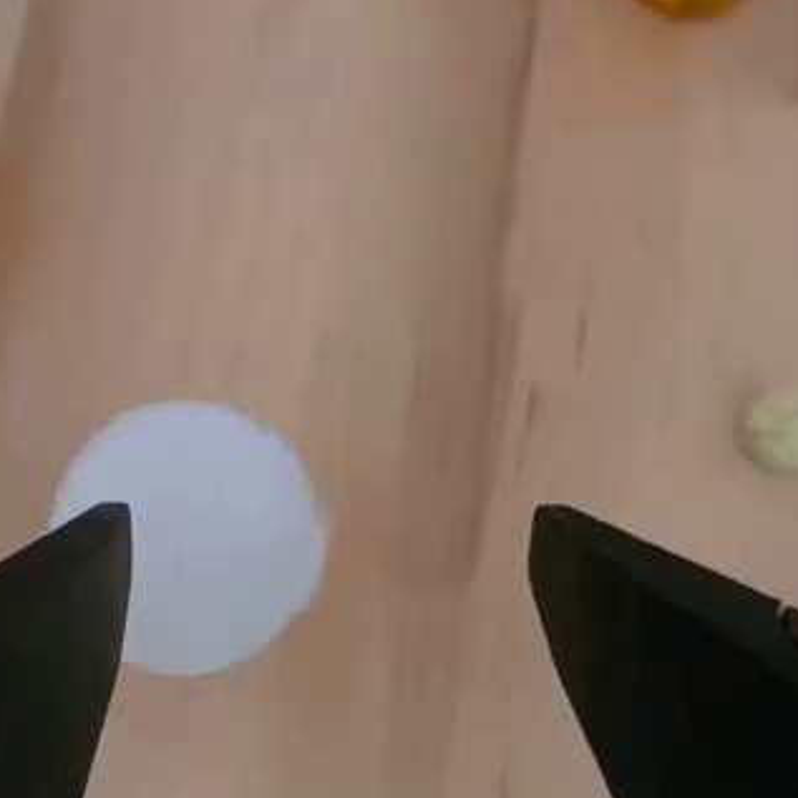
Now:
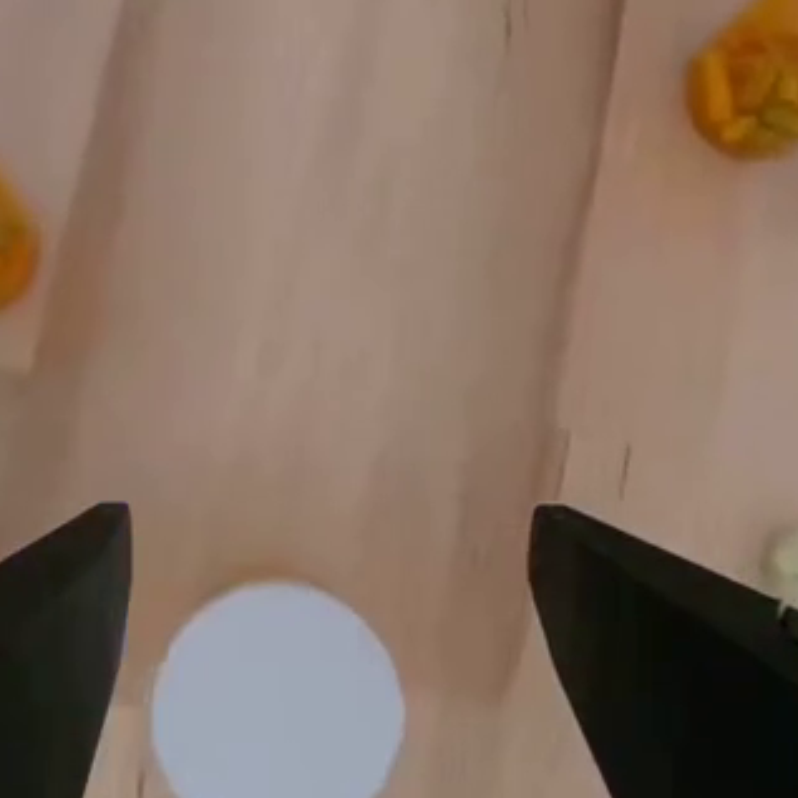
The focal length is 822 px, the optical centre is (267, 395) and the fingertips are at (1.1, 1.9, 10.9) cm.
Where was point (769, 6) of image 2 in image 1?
out of view
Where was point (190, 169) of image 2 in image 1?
[121, 69]
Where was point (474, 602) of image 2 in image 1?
[431, 479]
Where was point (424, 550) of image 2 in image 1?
[375, 427]
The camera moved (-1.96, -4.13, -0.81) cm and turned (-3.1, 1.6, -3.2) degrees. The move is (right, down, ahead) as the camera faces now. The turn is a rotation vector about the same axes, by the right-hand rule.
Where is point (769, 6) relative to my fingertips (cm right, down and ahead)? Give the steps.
In image 1: out of view, so can't triangulate
Depth ≈ 19.0 cm
Right of the camera ≈ 11.8 cm
Down from the camera ≈ -9.1 cm
From the fingertips = (right, down, depth) − fingertips = (11.8, -9.1, 19.0) − (1.1, 1.9, 10.9) = (10.7, -11.0, 8.1) cm
Between the fingers? no
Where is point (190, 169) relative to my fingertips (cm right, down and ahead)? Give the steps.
In image 1: (121, 69)
Lens distortion: small
Without the rotation = (121, 69) rotated by (3.1, -1.6, 3.2) degrees = (114, 6)
Shift in y = 6 − 169 = -163 px
Pixels from centre = 6 − 395 = -389 px
Depth = (focal length × move down − pixels from centre × move ahead) ÷ shift = (822 × (-4.13) − (-389) × (-0.81)) ÷ (-163) = (-3394.86 − 315.09) ÷ (-163) = -3709.95 ÷ (-163) = 22.8 cm
Right of the camera = (x − centre x) × depth ÷ focal length = (190 − 267) × 22.8 ÷ 822 = -2.1 cm
Down from the camera = (y − centre y) × depth ÷ focal length = (169 − 395) × 22.8 ÷ 822 = -6.3 cm
From the fingertips = (right, down, depth) − fingertips = (-2.1, -6.3, 22.8) − (1.1, 1.9, 10.9) = (-3.2, -8.2, 11.9) cm
Between the fingers? no
